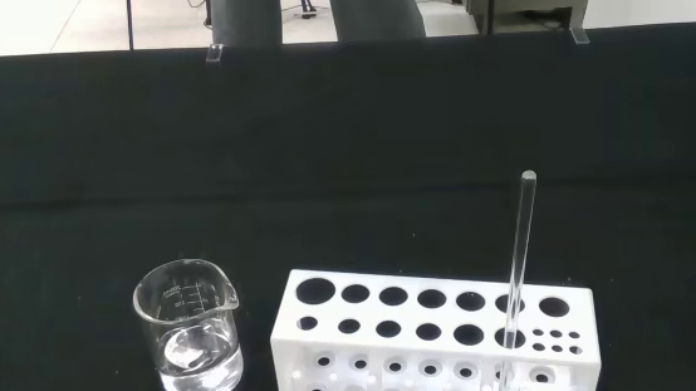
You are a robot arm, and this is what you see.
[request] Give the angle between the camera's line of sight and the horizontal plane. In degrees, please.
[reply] 39
